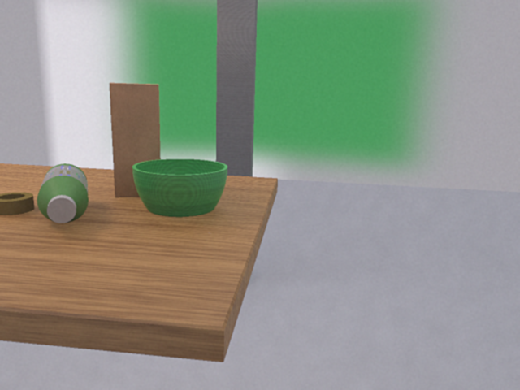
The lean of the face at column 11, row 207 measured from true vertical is 0 deg.
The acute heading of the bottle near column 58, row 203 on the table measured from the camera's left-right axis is 68 deg.
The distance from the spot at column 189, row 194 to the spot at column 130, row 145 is 16.1 centimeters.
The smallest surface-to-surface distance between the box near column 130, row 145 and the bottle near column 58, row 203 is 3.9 centimeters.
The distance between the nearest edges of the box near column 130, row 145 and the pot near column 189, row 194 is 1.0 centimeters.
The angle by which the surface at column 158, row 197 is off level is 73 deg.
